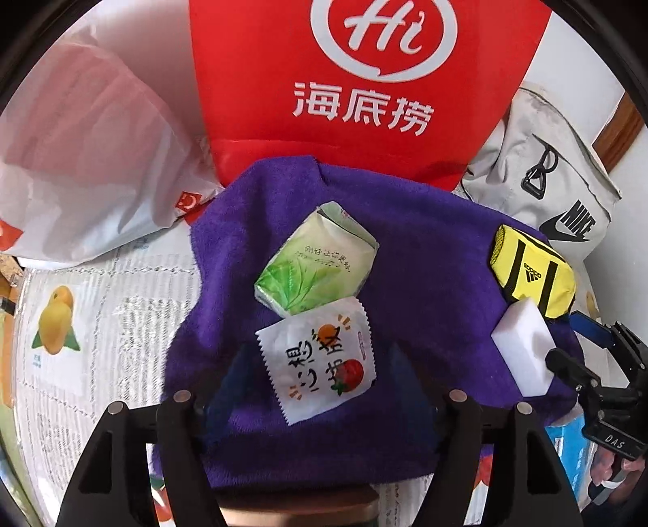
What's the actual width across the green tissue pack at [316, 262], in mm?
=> 52
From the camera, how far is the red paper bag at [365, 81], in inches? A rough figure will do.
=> 5
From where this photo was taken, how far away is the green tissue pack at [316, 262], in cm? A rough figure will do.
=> 15
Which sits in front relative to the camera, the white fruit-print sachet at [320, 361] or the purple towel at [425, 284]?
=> white fruit-print sachet
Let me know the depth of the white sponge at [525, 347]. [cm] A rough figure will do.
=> 14
